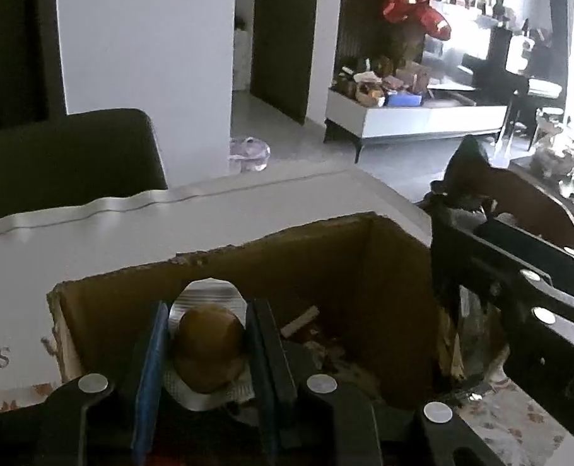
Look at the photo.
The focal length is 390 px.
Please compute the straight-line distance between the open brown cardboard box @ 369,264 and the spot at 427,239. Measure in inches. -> 11
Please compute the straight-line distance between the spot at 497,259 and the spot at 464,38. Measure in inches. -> 137
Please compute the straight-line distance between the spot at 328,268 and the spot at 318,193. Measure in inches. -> 13
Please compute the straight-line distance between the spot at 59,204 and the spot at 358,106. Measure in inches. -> 80
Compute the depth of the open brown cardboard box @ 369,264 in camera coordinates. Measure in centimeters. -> 30
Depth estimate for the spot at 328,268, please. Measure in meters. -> 0.29
